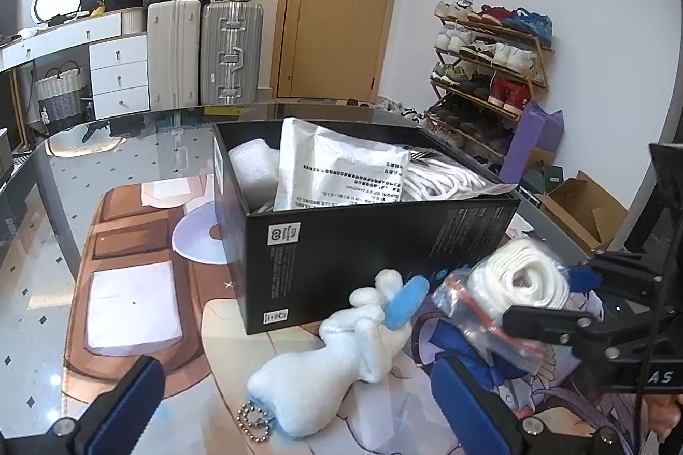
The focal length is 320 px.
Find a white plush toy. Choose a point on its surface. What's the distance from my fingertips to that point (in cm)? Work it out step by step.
Where the fingertips would meet: pixel (299, 348), depth ≈ 13.1 cm
White plush toy: pixel (302, 387), depth ≈ 12.4 cm
Ahead = object depth - fingertip depth = 12.4 - 13.1 = -0.7 cm
Right of the fingertips ≈ 0.1 cm
Down from the fingertips ≈ 1.5 cm
Total distance = sqrt(ahead^2 + right^2 + down^2) = sqrt((-0.7)^2 + 0.1^2 + 1.5^2) = 1.7 cm
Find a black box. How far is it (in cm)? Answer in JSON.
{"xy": [296, 265], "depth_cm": 14.0}
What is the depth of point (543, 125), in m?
0.98
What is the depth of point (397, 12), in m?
1.86
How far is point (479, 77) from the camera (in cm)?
131.6
